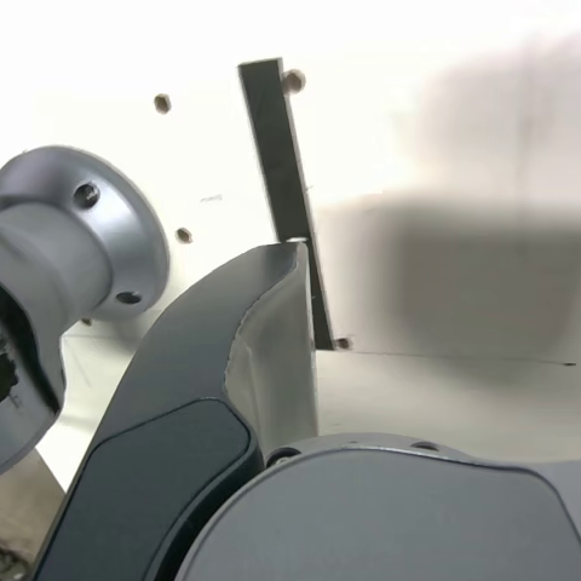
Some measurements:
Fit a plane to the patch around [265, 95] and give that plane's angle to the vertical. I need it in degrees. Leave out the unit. 90
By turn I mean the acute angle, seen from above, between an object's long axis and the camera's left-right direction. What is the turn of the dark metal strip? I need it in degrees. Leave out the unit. 78
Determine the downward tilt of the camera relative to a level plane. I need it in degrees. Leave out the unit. 52
